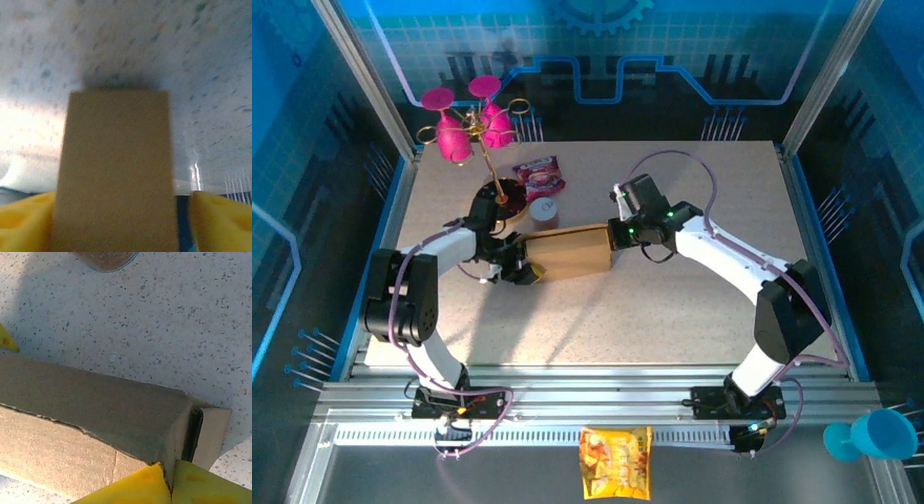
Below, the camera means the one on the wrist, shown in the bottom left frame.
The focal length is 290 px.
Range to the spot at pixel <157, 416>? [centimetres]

10.3 cm

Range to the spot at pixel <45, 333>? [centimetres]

31.1 cm

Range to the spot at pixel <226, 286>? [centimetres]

23.2 cm

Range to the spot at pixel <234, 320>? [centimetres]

22.6 cm

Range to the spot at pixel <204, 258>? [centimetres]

24.3 cm

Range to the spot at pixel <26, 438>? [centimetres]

11.4 cm

